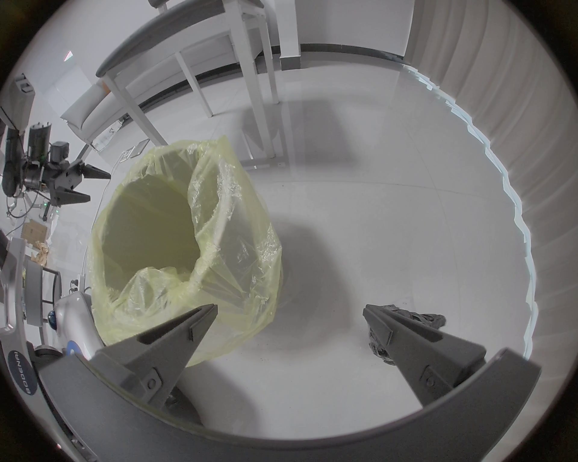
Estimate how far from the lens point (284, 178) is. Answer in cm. Depth: 41.8 centimeters.
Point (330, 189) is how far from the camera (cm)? Estimated at 39.1 centimeters.
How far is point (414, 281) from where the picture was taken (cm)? That's 29.0 centimeters.
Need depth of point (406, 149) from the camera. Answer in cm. It's about 42.2 centimeters away.
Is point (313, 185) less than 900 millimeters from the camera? yes
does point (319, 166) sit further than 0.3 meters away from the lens yes
